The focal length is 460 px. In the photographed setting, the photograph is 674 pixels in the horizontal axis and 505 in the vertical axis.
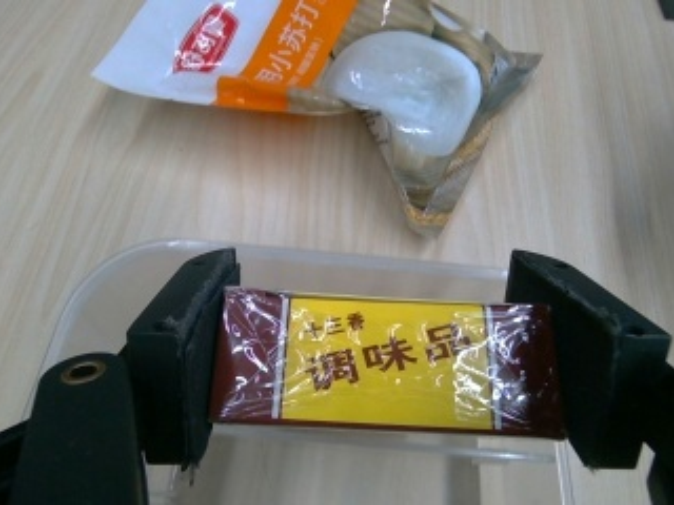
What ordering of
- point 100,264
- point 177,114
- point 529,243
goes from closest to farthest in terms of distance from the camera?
point 100,264 < point 529,243 < point 177,114

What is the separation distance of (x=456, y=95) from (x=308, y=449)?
18.9 cm

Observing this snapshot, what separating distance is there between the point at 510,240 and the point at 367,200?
7.7cm

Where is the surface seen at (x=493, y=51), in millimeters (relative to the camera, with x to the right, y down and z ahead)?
(95, -121, 275)

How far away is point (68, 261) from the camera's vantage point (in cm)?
21.7

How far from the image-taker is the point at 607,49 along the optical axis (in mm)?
303

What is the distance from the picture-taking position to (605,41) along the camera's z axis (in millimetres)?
306

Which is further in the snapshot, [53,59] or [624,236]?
[53,59]

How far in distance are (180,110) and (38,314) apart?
0.130m

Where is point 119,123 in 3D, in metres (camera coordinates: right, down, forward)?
(-0.122, -0.072, 0.253)

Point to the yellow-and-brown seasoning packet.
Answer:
[388,365]

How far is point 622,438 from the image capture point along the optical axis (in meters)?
0.068

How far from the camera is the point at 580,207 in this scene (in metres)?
0.247

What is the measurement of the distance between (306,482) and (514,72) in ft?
0.848

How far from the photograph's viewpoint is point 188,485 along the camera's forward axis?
17.5 centimetres

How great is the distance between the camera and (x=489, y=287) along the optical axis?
0.224 m

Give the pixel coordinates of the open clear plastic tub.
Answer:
[308, 257]

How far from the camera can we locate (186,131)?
25.3 cm

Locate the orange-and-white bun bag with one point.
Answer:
(329, 72)

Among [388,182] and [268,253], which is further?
[388,182]
